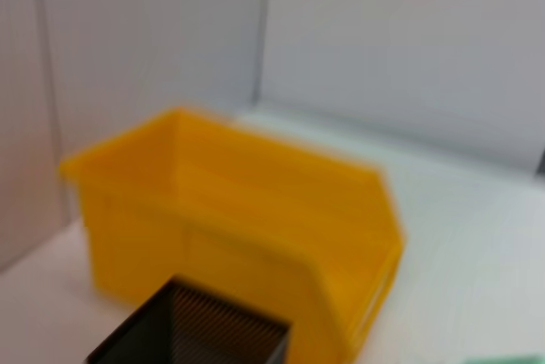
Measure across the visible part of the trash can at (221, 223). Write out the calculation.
Real size ≈ 24.8 cm
Edges: (69, 157), (386, 295)
Size in pixels = √((386 − 69)² + (295 − 157)²) = 346 px
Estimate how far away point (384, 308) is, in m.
0.47
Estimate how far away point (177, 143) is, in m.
0.49
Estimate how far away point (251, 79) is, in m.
0.82
